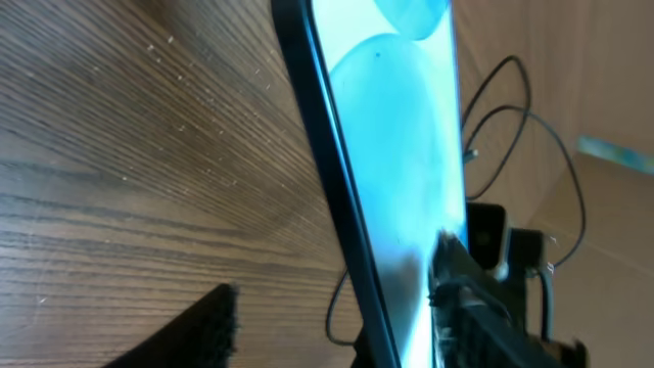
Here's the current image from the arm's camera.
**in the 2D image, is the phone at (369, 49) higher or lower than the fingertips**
The phone at (369, 49) is higher in the 2D image.

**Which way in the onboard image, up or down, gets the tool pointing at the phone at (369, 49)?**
In the wrist camera frame, the gripper points at the phone at (369, 49) by going up.

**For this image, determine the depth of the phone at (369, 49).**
The camera's distance to the phone at (369, 49) comes out to 7.1 cm.

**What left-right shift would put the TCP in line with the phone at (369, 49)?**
The lateral offset of the phone at (369, 49) from the gripper fingertips is 1.0 cm right.

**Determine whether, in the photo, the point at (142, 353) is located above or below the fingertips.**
In the photo, the point at (142, 353) is below the fingertips.

